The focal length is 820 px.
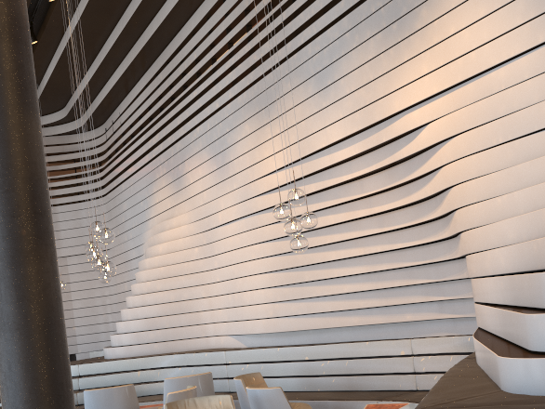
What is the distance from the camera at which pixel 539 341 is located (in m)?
3.71

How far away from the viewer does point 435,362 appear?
806 cm

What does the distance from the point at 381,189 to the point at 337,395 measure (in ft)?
7.83

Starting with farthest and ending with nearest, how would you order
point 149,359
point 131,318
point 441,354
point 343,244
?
point 131,318 → point 149,359 → point 343,244 → point 441,354

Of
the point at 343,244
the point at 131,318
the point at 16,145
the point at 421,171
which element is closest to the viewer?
the point at 16,145

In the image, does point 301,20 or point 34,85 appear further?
point 301,20

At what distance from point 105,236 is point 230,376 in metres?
2.96

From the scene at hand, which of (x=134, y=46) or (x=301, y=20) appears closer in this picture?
(x=301, y=20)

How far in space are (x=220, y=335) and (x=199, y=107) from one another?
3069mm

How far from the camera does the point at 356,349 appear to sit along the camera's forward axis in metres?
8.76

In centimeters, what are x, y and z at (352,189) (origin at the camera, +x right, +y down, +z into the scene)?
(78, -14, 812)

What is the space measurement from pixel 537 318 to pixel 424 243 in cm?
383

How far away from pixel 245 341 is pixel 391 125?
4.25m

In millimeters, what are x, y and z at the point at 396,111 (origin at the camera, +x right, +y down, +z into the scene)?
(1024, -766, 6997)

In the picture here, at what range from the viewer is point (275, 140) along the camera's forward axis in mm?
9068

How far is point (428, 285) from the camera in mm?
7956

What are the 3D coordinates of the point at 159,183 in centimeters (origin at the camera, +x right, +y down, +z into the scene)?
(-178, -33, 1289)

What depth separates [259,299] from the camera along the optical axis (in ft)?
32.3

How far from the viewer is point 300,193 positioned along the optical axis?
24.5 ft

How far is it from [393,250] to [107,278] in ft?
12.6

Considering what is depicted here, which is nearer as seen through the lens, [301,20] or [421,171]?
[421,171]

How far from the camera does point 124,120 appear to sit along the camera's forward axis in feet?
49.1

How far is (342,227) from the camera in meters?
8.48
